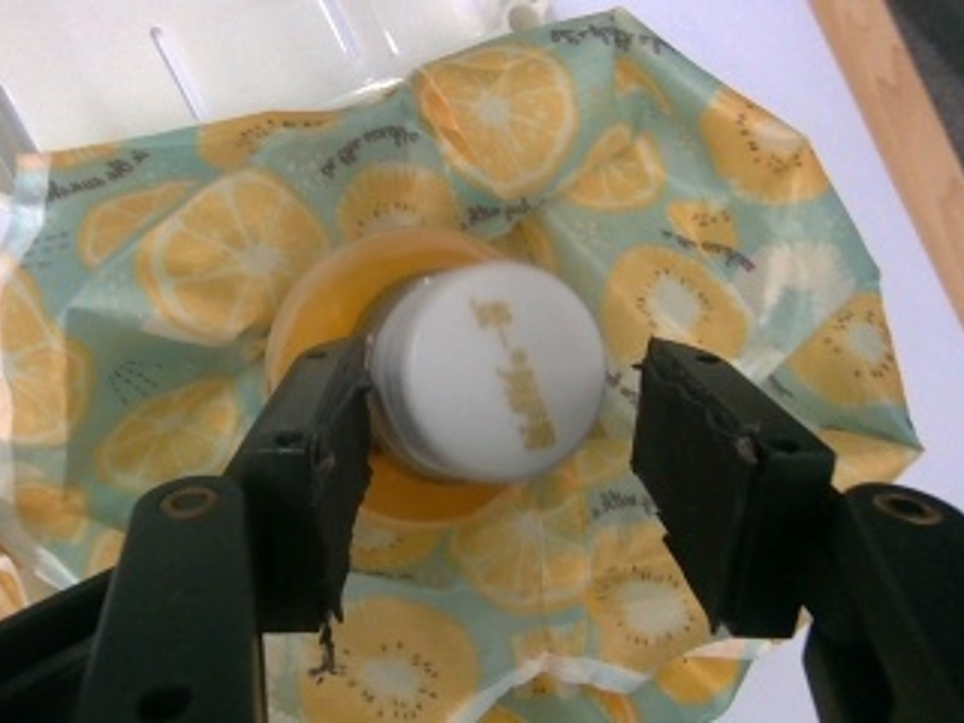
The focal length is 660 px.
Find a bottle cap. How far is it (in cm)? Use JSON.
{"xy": [486, 356], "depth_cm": 9.3}
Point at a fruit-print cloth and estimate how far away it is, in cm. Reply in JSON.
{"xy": [561, 143], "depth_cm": 20.4}
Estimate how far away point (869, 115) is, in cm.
34.4
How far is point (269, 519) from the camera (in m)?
0.07
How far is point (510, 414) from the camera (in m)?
0.09
